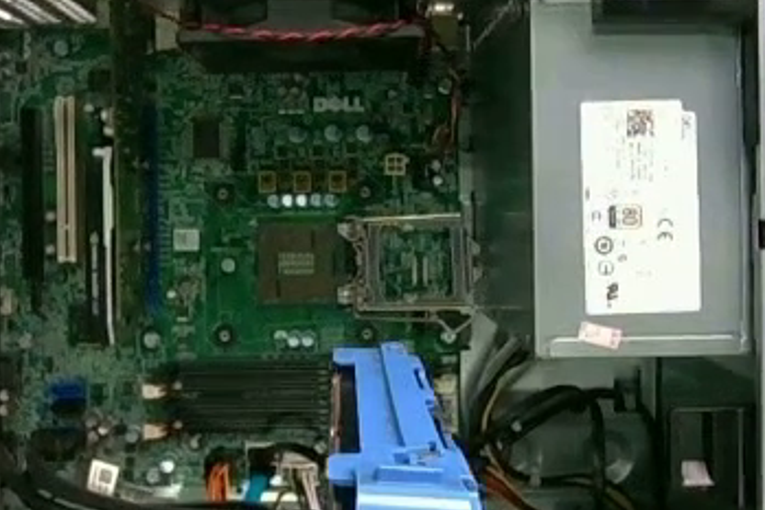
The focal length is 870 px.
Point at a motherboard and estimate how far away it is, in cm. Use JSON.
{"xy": [222, 217], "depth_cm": 45.6}
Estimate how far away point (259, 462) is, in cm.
44.4
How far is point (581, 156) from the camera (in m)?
0.317
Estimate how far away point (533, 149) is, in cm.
31.7
